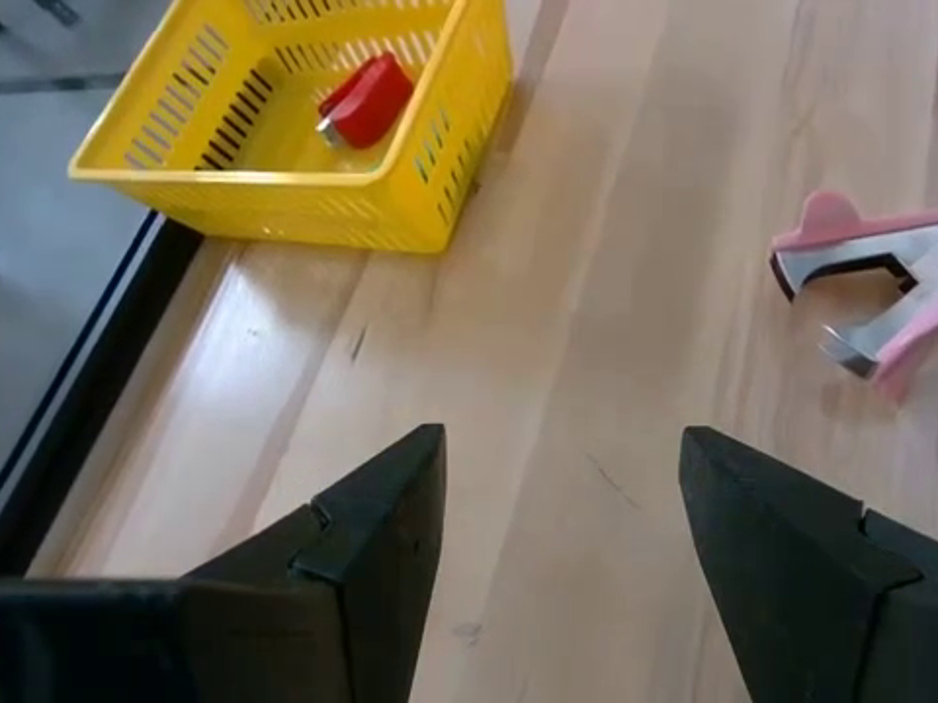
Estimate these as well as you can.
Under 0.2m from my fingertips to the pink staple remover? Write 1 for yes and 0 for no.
1
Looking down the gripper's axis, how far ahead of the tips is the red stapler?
Roughly 0.184m.
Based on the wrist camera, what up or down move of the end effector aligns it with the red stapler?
About 0.068m up.
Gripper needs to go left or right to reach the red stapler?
Left!
